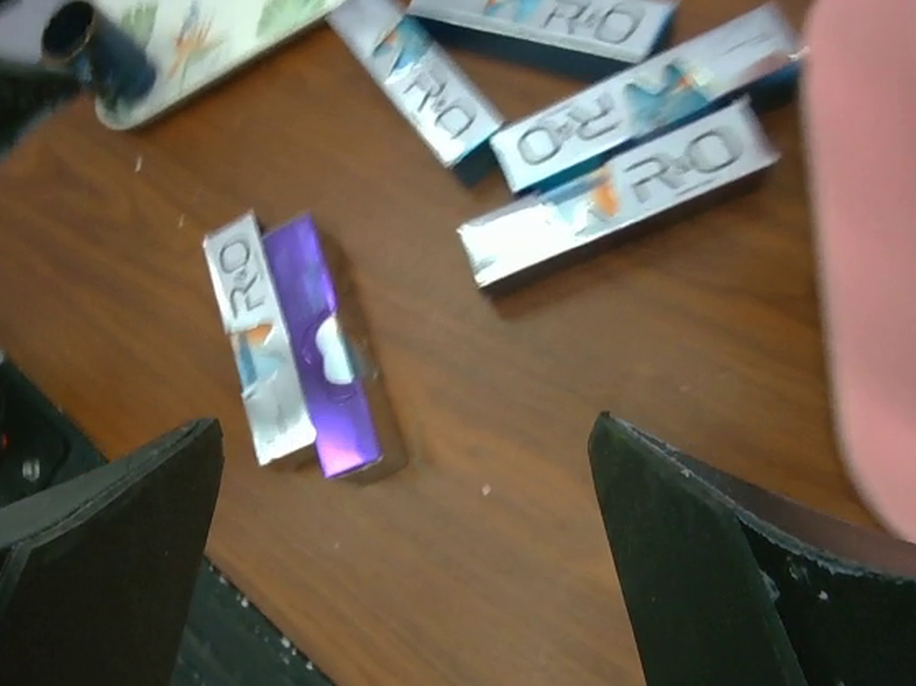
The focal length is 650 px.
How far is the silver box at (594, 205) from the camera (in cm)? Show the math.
True span ≈ 18.8 cm
Endpoints: (470, 261), (762, 130)
Span in pixels = √((762 − 470)² + (261 − 130)²) = 320 px
Distance from the camera = focal length × true span / span in pixels = 650 × 18.8 / 320 = 38.2 cm
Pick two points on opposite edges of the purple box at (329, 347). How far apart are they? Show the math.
True span ≈ 5.3 cm
Endpoints: (295, 359), (366, 336)
Span in pixels = √((366 − 295)² + (359 − 336)²) = 75 px
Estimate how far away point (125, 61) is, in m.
0.57
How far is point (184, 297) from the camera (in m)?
0.54
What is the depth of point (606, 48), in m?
0.42
